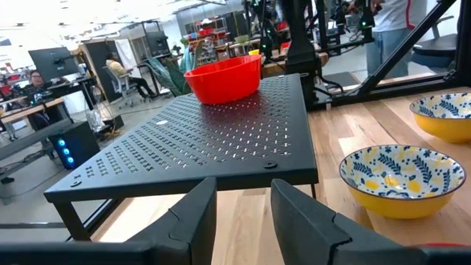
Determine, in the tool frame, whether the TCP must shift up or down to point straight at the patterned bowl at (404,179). Down
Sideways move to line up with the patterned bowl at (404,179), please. Right by 22.4 cm
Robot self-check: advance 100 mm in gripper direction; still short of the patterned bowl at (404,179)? Yes
